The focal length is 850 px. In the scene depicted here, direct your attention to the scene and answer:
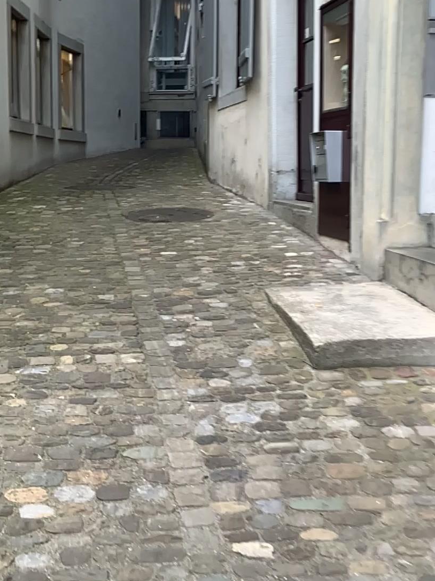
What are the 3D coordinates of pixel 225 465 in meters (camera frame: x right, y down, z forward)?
(0.03, 0.54, 2.70)

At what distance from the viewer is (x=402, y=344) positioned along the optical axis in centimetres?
351

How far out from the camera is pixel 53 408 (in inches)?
119

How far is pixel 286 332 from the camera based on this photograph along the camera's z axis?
12.5 ft

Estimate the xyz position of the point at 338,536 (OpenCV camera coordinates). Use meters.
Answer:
(0.33, 0.67, 2.35)

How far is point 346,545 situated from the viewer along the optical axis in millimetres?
2320

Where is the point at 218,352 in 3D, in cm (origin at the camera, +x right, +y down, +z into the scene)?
(0, 26, 359)

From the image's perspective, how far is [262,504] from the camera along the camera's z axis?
249 centimetres

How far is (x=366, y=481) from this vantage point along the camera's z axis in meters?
2.62

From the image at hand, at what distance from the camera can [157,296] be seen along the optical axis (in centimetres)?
436

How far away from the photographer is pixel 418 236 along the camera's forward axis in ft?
15.0

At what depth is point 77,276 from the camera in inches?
187
